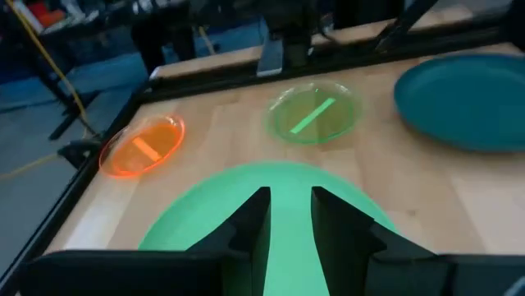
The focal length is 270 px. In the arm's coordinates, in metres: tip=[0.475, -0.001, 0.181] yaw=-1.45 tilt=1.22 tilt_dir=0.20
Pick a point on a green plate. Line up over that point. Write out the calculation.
Green plate: pixel (195, 214)
Going straight down, the gripper lands: below the image
Gap right in the image ≈ -0.135 m
Gap up in the image ≈ 0.128 m
Image right, in the arm's axes = (cos(yaw), sin(yaw)) = (cos(-1.45), sin(-1.45)) = (0.121, -0.993)
Image up, in the arm's axes = (-sin(yaw), cos(yaw)) = (0.993, 0.121)
Move = gap right × image right + gap up × image up = -0.135 × (0.121, -0.993) + 0.128 × (0.993, 0.121) = (0.111, 0.150) m
New position = tip + move = (0.475, -0.001) + (0.111, 0.150) = (0.586, 0.149) m
Length of the move = √(0.111² + 0.150²) = 0.187 m
Lined up to begin with (within 0.02 m)? 0.187 ≥ 0.02, so no
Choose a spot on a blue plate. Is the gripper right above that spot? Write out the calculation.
Blue plate: pixel (460, 93)
Going straight down, the gripper lands: below the image
Gap right in the image ≈ 0.237 m
Gap up in the image ≈ 0.263 m
Image right, in the arm's axes = (cos(yaw), sin(yaw)) = (cos(-1.45), sin(-1.45)) = (0.121, -0.993)
Image up, in the arm's axes = (-sin(yaw), cos(yaw)) = (0.993, 0.121)
Move = gap right × image right + gap up × image up = 0.237 × (0.121, -0.993) + 0.263 × (0.993, 0.121) = (0.290, -0.204) m
New position = tip + move = (0.475, -0.001) + (0.290, -0.204) = (0.765, -0.205) m
Length of the move = √(0.290² + (-0.204)²) = 0.355 m
Lined up (within 0.02 m)? 0.355 ≥ 0.02, so no
